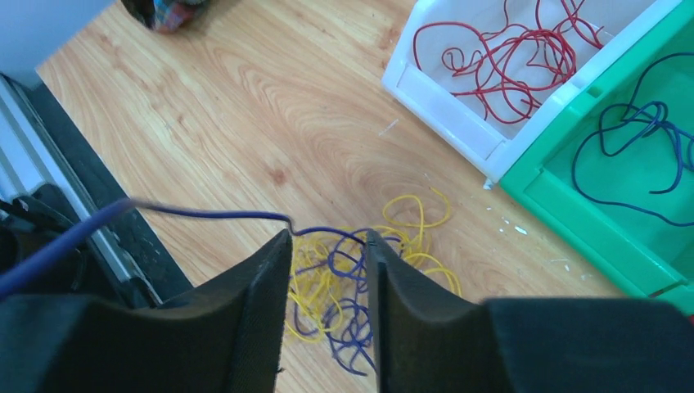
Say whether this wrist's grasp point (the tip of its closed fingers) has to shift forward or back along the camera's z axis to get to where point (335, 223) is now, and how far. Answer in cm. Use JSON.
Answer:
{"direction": "forward", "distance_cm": 13.7}

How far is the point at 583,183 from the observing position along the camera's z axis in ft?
0.834

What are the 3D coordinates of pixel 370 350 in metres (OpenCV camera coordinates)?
(0.019, 0.111, 0.250)

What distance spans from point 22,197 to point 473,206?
1.318 ft

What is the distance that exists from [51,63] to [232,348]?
0.520 m

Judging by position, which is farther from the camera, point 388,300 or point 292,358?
point 292,358

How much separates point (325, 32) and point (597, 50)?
0.240 m

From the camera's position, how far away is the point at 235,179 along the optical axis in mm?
318

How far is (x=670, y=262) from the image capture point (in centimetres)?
22.7

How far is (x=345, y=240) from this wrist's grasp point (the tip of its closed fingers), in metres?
0.131

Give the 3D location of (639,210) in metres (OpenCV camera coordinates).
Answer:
(0.204, 0.011, 0.240)

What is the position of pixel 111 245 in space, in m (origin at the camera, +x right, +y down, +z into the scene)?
(-0.219, 0.048, 0.330)

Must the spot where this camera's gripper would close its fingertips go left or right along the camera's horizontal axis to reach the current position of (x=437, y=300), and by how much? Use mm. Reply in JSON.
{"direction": "right", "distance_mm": 26}

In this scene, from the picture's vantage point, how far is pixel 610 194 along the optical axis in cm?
24.9

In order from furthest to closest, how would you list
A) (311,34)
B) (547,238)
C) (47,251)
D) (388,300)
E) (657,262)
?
(311,34) > (47,251) > (547,238) > (657,262) > (388,300)

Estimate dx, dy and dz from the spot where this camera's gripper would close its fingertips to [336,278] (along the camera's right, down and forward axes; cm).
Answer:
(0.1, 4.5, 12.0)

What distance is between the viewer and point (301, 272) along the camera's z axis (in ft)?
0.905

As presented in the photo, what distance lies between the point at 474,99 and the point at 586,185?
0.348 ft

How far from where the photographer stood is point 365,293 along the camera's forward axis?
10.30 inches

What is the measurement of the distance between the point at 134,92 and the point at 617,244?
44.6 centimetres

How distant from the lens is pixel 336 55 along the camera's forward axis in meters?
0.339

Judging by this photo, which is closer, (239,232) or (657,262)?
(657,262)

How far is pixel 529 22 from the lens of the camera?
0.301m

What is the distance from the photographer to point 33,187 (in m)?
0.359

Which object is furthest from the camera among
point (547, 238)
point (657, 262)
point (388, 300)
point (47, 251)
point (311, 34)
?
point (311, 34)

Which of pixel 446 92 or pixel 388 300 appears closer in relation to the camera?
pixel 388 300

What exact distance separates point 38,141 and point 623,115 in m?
0.559
